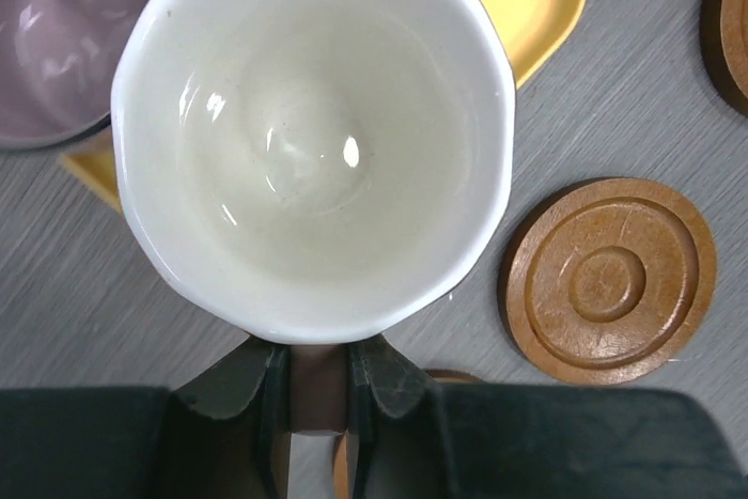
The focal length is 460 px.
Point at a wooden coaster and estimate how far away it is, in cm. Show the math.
Position in the image: (609, 264)
Edges: (502, 281), (714, 281)
Span in pixels = 714 - 502 = 212 px
True span ≈ 11.1 cm
Distance from the camera = focal length * true span / span in pixels = 460 * 11.1 / 212 = 24.1 cm
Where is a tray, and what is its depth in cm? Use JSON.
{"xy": [533, 21], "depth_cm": 20.9}
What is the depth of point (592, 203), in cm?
22.2
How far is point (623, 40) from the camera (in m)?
0.216
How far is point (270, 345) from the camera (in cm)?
10.5
